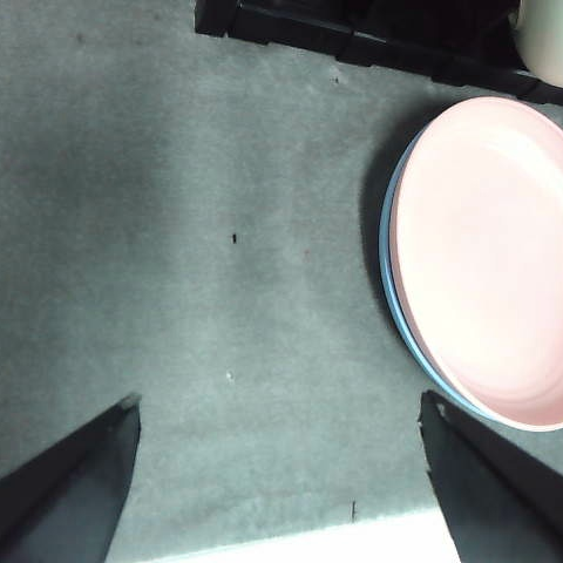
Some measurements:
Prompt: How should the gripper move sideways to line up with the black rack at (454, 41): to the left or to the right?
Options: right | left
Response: right

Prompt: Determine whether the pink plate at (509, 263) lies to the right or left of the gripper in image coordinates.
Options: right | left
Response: right

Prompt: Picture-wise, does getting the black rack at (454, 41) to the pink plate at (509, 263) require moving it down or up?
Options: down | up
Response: down

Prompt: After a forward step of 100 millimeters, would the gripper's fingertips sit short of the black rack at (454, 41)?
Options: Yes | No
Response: Yes

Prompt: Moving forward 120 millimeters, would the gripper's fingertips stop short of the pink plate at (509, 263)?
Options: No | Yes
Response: Yes

